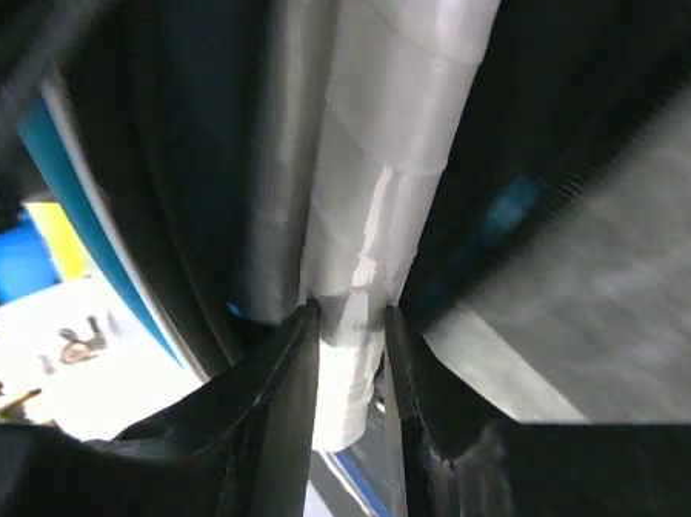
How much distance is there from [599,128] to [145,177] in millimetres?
99

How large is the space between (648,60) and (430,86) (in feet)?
0.117

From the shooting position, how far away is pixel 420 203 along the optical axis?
0.410ft

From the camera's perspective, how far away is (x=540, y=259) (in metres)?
0.129

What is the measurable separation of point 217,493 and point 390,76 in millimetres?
73

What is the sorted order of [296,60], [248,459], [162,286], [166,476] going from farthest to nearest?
[162,286] > [296,60] > [248,459] > [166,476]

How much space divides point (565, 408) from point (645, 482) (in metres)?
0.118

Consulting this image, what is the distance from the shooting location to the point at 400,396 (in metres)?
0.094

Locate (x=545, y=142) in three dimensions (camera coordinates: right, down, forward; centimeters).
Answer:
(3.9, -2.3, 11.6)

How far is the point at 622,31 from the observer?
0.311ft

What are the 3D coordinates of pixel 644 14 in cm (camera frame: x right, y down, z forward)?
(4.7, -3.8, 9.1)

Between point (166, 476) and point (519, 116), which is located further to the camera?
point (519, 116)

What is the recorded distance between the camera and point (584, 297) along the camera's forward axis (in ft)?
0.404

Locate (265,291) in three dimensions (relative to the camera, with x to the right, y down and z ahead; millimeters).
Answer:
(-22, 9, 170)

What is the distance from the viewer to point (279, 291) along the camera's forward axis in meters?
0.168

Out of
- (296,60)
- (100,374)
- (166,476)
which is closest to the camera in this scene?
(166,476)

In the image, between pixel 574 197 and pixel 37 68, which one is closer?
pixel 37 68

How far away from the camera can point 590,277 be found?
11.9 centimetres

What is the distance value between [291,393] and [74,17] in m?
0.069

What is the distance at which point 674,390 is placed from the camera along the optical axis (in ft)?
0.369

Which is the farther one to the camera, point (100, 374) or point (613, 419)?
point (100, 374)

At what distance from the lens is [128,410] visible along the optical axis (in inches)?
35.73

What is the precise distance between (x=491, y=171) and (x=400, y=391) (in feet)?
0.193
